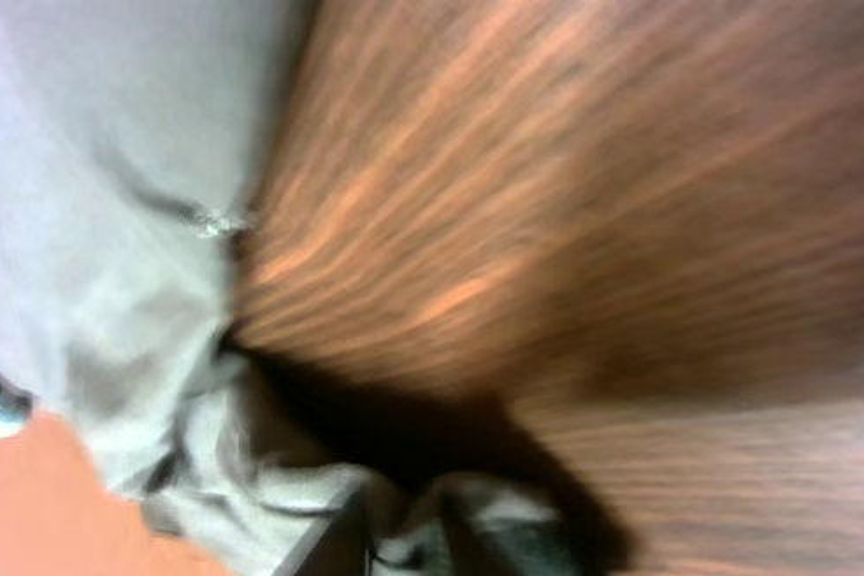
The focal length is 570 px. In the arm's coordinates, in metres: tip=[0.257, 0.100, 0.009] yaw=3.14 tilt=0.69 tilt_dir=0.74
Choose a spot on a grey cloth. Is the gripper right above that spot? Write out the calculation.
Grey cloth: at (53, 158)
Where the gripper would land: (461, 417)
Offset right in the picture ≈ -0.095 m
Offset up in the picture ≈ 0.027 m
Picture right, in the arm's axes = (cos(yaw), sin(yaw)) = (cos(3.14), sin(3.14)) = (-1.000, 0.002)
Picture up, in the arm's axes = (-sin(yaw), cos(yaw)) = (-0.002, -1.000)
Move = offset right × picture right + offset up × picture up = -0.095 × (-1.000, 0.002) + 0.027 × (-0.002, -1.000) = (0.095, -0.027) m
New position = tip + move = (0.257, 0.100) + (0.095, -0.027) = (0.352, 0.073) m
Distance to move = √(0.095² + (-0.027)²) = 0.099 m
Lined up (within 0.02 m)? 0.099 ≥ 0.02, so no
